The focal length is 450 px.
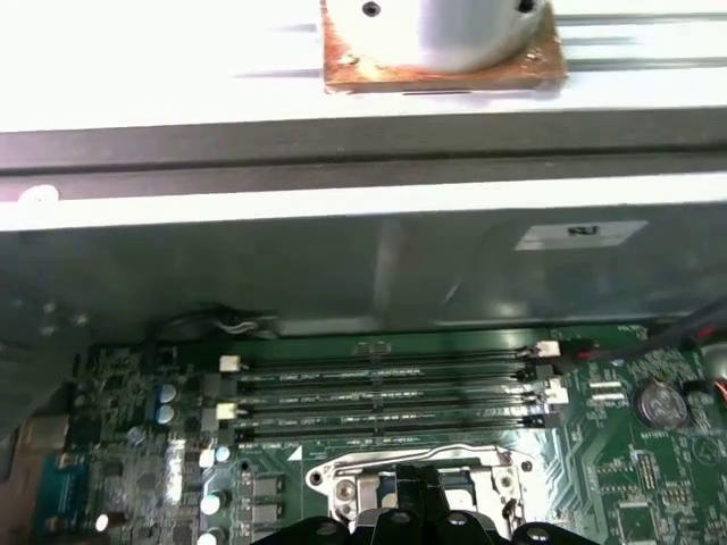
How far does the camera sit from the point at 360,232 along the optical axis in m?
0.113

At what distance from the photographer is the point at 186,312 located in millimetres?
174

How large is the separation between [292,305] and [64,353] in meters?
0.086

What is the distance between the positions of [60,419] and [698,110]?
0.228m

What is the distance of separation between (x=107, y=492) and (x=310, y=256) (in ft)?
0.510

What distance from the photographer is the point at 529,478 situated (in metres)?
0.199

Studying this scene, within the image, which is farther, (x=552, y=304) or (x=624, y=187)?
(x=552, y=304)

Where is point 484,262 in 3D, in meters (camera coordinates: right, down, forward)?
(0.037, -0.005, 0.137)

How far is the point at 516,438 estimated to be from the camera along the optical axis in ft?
0.668

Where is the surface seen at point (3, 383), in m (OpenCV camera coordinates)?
(-0.112, 0.033, 0.139)

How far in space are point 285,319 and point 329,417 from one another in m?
0.050

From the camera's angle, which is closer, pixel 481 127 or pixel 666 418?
pixel 481 127

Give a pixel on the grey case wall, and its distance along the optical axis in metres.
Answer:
(342, 274), 0.144 metres

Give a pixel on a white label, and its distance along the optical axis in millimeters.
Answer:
(579, 233), 118 millimeters

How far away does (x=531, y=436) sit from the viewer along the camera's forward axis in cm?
20.5

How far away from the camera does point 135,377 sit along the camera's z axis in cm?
21.2

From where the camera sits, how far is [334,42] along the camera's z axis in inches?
11.44

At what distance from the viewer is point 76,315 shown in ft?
0.536

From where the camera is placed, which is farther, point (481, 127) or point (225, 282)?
point (225, 282)
